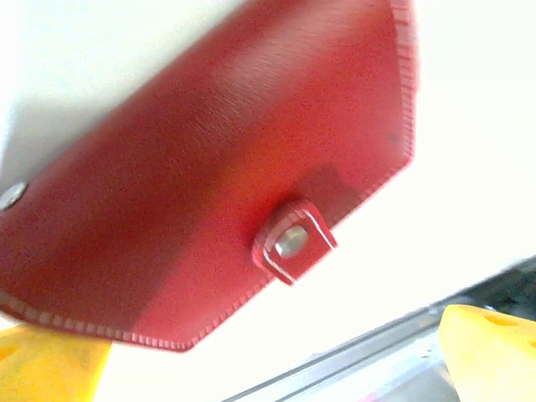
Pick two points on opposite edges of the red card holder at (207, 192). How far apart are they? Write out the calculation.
Actual span ~ 13.2 cm
Edge pixels: (47, 326), (412, 24)
Apparent span = sqrt((412 - 47)**2 + (326 - 24)**2) = 474 px
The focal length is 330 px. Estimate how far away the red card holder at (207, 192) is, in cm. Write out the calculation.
Distance = focal length * actual span / apparent span = 330 * 13.2 / 474 = 9.2 cm
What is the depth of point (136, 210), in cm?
8.3
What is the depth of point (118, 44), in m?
0.068
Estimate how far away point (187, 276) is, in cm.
10.1
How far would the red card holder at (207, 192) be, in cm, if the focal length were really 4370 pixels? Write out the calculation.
Distance = focal length * actual span / apparent span = 4370 * 13.2 / 474 = 121.7 cm
